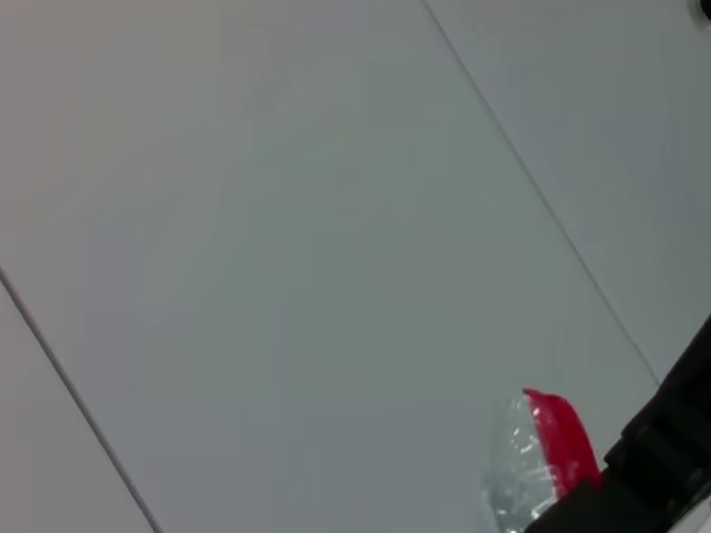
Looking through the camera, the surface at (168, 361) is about 470 millimeters away.
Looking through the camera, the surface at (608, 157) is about 752 millimeters away.
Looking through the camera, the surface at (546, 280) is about 663 millimeters away.
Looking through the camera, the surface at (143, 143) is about 503 millimeters away.
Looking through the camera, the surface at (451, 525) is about 543 millimeters away.
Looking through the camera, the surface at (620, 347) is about 687 millimeters away.
